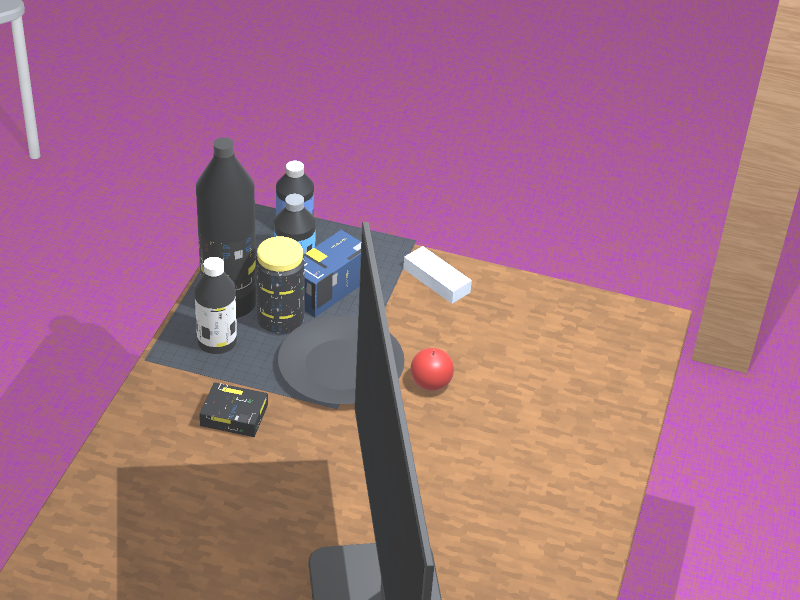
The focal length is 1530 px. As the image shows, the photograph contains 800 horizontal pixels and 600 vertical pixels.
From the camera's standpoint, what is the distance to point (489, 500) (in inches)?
85.31

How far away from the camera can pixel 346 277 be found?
8.033ft

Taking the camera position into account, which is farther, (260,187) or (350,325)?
(260,187)

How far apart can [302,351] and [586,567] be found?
1.866 ft

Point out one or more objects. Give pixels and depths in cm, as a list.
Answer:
- block [437, 274]: 248.7 cm
- bottle [228, 221]: 229.0 cm

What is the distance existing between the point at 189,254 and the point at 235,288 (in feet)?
4.80

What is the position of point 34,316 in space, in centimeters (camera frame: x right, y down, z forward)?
(-86.7, 3.9, 362.0)

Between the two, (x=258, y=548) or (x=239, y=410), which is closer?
(x=258, y=548)

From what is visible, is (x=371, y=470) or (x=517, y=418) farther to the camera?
(x=517, y=418)

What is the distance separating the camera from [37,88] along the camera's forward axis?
4.32 meters

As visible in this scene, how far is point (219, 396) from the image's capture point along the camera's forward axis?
2.25 m

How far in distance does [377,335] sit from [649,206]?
2358 mm

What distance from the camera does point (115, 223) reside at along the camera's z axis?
389.3 centimetres

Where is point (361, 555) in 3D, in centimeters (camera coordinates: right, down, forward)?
(-5.2, 34.7, 207.0)

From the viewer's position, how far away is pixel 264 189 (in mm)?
4027

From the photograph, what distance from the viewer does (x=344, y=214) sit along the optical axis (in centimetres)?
396.5

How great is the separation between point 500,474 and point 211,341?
0.49 meters

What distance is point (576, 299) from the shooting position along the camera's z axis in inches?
98.34
